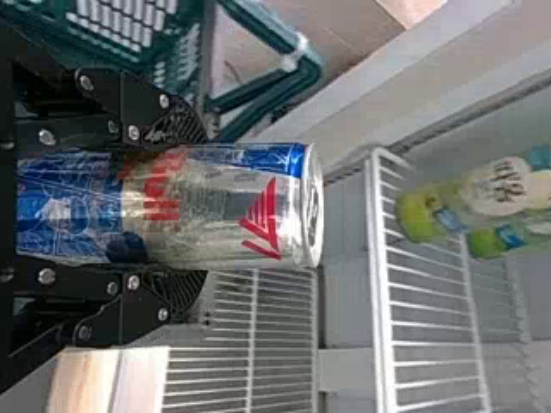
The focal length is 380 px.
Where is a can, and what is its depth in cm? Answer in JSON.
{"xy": [209, 207], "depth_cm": 14.0}
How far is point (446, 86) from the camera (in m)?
0.314
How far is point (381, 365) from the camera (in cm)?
30.0
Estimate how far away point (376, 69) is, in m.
0.317
